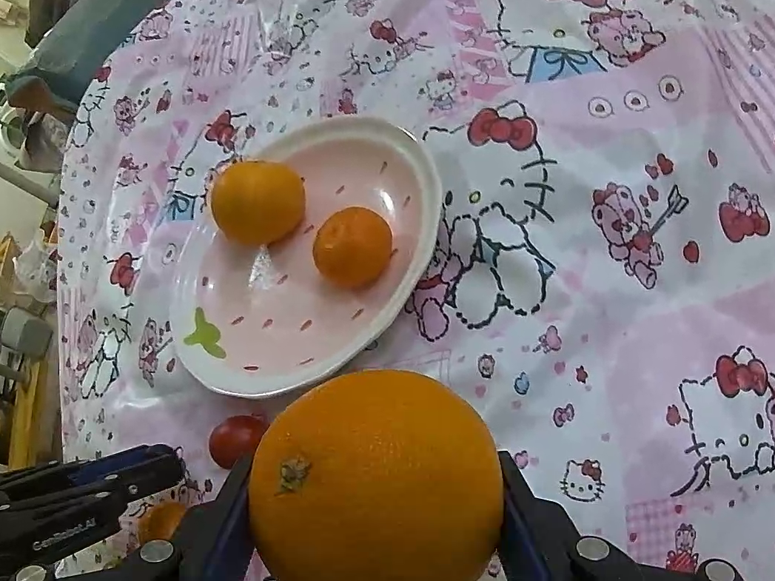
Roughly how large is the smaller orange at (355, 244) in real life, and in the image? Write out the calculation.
Actual span ~ 4.4 cm
Edges: (327, 278), (379, 215)
Span in the image = sqrt((379 - 327)**2 + (278 - 215)**2) = 82 px
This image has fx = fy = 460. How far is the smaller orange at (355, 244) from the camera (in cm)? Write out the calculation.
Distance = focal length * actual span / span in the image = 460 * 4.4 / 82 = 24.7 cm
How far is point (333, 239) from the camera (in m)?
0.239
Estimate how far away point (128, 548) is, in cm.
26.8
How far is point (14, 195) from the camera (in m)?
1.913
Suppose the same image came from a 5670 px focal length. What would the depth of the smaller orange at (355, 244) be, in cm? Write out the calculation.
Distance = focal length * actual span / span in the image = 5670 * 4.4 / 82 = 304.2 cm
